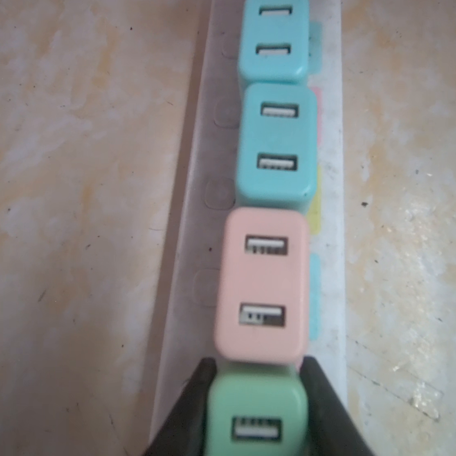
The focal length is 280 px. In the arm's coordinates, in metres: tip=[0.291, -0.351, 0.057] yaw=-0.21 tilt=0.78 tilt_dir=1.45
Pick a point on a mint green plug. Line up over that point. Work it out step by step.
Mint green plug: pixel (256, 420)
Where the gripper would land: (256, 372)
Gap right in the picture ~ 0.002 m
Gap up in the picture ~ -0.006 m
Picture right, in the arm's axes = (cos(yaw), sin(yaw)) = (cos(-0.21), sin(-0.21)) = (0.978, -0.208)
Picture up, in the arm's axes = (-sin(yaw), cos(yaw)) = (0.208, 0.978)
Move = gap right * picture right + gap up * picture up = 0.002 * (0.978, -0.208) + (-0.006) * (0.208, 0.978) = (0.001, -0.006) m
New position = tip + move = (0.291, -0.351) + (0.001, -0.006) = (0.292, -0.357) m
Length of the move = sqrt(0.001**2 + (-0.006)**2) = 0.006 m
Lined up before the move (within 0.02 m)? 0.006 < 0.02, so yes
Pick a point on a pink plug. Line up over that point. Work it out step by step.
Pink plug: pixel (263, 284)
Where the gripper would land: (256, 372)
Gap right in the picture ~ 0.005 m
Gap up in the picture ~ 0.025 m
Picture right, in the arm's axes = (cos(yaw), sin(yaw)) = (cos(-0.21), sin(-0.21)) = (0.978, -0.208)
Picture up, in the arm's axes = (-sin(yaw), cos(yaw)) = (0.208, 0.978)
Move = gap right * picture right + gap up * picture up = 0.005 * (0.978, -0.208) + 0.025 * (0.208, 0.978) = (0.010, 0.023) m
New position = tip + move = (0.291, -0.351) + (0.010, 0.023) = (0.301, -0.328) m
Length of the move = sqrt(0.010**2 + 0.023**2) = 0.025 m
Lined up before the move (within 0.02 m)? 0.025 >= 0.02, so no
